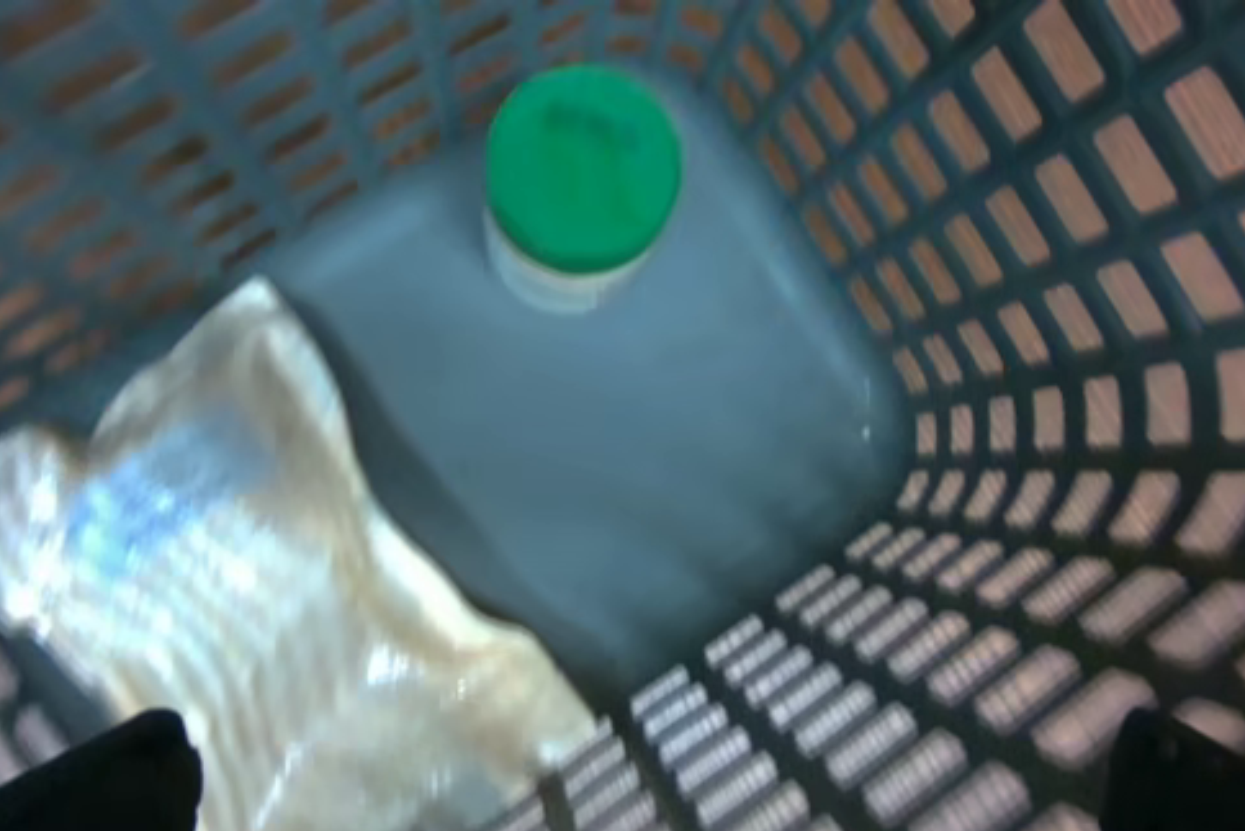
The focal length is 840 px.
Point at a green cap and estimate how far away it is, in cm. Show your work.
Pixel: (585, 142)
Edge pixels: (583, 65), (583, 271)
Span in pixels = 271 − 65 = 206 px
Physical span ≈ 6.9 cm
Depth = focal length × physical span / span in pixels = 840 × 6.9 / 206 = 28.1 cm
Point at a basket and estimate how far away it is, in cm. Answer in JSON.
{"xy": [955, 484], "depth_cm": 32.4}
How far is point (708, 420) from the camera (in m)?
0.365
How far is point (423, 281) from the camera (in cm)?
34.9
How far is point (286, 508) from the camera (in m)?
0.318
